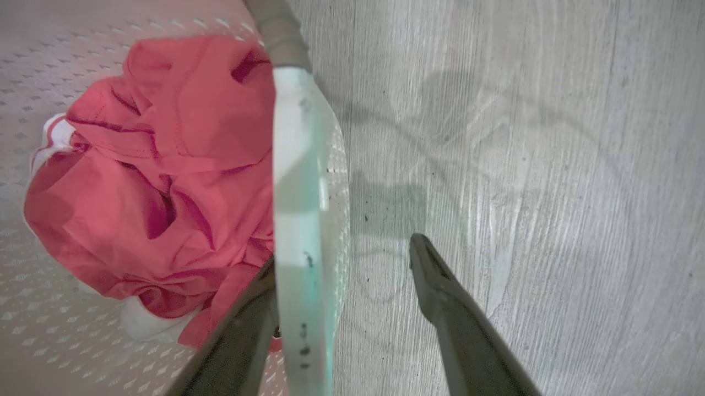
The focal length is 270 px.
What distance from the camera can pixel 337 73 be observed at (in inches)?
8.82

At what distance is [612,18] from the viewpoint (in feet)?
0.59

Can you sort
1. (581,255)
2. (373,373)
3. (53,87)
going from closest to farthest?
(53,87) → (581,255) → (373,373)

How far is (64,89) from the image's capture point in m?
0.17

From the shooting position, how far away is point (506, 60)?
0.647 ft

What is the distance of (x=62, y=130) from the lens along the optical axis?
0.19m

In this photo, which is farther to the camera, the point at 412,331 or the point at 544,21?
the point at 412,331

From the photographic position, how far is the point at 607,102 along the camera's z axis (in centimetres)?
18.7

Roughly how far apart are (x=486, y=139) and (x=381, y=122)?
0.268ft

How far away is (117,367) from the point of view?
0.19 metres

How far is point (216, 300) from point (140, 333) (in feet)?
0.29

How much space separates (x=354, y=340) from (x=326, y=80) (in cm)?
23.4

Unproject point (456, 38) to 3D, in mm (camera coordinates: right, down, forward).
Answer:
(80, -119, 202)

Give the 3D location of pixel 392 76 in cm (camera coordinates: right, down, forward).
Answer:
(3.4, -9.6, 21.6)

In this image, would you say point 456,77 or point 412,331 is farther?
point 412,331

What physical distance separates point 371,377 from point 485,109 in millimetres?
254

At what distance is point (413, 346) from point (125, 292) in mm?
235

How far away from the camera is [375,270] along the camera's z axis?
24.0 centimetres

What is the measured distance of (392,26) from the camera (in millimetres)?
210

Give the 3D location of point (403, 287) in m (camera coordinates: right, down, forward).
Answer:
(0.047, 0.081, 0.236)

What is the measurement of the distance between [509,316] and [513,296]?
0.060 ft

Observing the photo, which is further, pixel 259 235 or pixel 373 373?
pixel 373 373

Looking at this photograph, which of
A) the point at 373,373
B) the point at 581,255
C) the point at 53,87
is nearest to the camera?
the point at 53,87
